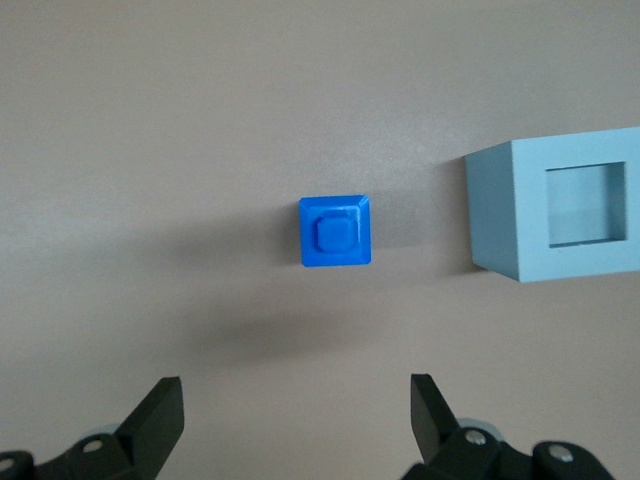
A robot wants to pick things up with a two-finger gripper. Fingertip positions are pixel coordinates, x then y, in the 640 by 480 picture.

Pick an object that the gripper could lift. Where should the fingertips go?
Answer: [[285, 233], [383, 227]]

